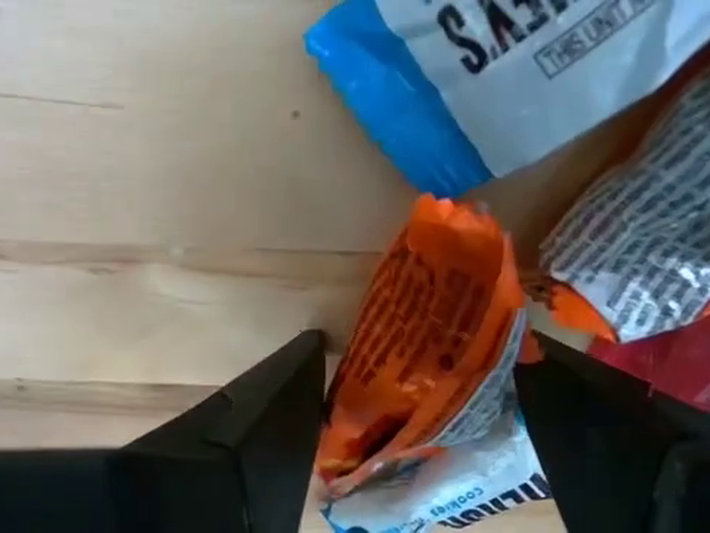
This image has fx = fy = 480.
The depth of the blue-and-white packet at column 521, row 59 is 57 millimetres.
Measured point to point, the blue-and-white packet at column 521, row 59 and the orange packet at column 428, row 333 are 44 millimetres apart.
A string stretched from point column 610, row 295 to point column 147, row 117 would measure 79 millimetres.
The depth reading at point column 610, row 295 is 72 millimetres.
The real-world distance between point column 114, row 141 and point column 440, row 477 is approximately 99 millimetres.
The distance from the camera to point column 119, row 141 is 83 millimetres.
